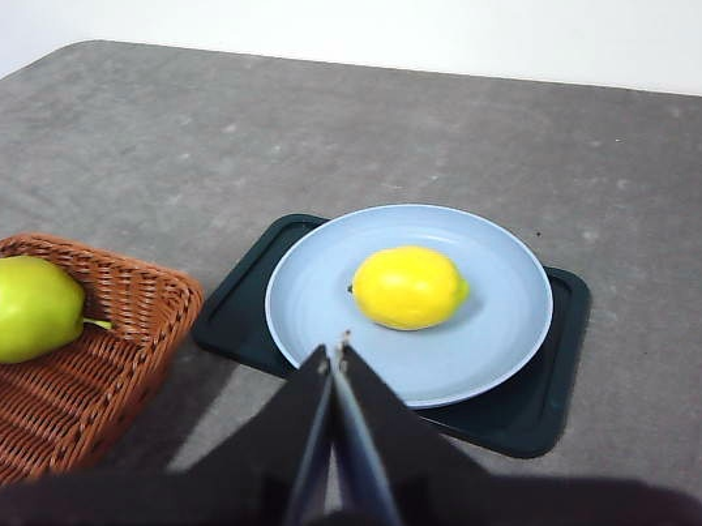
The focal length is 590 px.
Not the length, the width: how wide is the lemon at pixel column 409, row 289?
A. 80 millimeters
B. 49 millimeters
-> A
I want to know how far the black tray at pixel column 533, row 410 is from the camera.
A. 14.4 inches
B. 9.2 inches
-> A
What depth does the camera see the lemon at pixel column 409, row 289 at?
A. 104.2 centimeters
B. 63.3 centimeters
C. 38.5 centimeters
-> C
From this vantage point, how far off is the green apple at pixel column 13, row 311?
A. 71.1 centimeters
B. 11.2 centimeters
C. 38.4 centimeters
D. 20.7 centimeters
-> C
